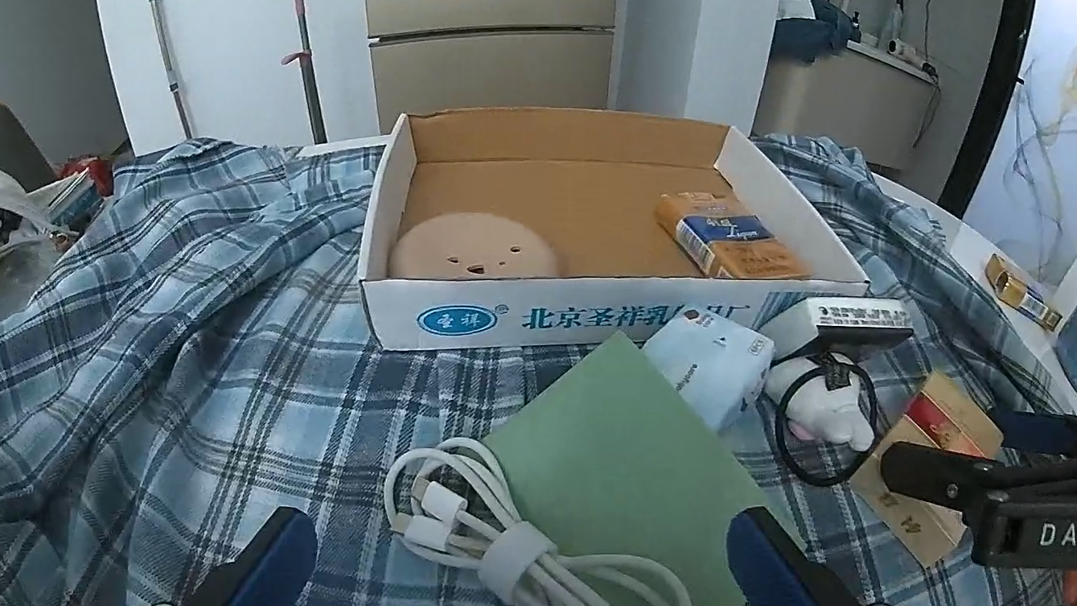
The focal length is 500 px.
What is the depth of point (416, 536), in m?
0.150
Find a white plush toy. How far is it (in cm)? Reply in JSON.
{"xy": [826, 404], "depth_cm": 17.2}
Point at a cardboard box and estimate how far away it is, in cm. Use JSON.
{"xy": [605, 315], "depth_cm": 20.4}
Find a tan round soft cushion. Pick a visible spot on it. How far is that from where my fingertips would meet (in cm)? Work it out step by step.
Where the fingertips would meet: pixel (522, 496), depth ≈ 13.1 cm
Tan round soft cushion: pixel (480, 247), depth ≈ 23.4 cm
Forward = object depth - fingertip depth = 23.4 - 13.1 = 10.3 cm
Right of the fingertips ≈ -2.1 cm
Down from the fingertips ≈ -9.3 cm
Distance = √(forward² + right² + down²) = √(10.3² + (-2.1)² + (-9.3)²) = 14.0 cm
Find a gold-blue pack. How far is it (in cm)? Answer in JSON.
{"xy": [733, 235], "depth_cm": 25.3}
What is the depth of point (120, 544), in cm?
13.6
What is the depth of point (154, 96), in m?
1.083
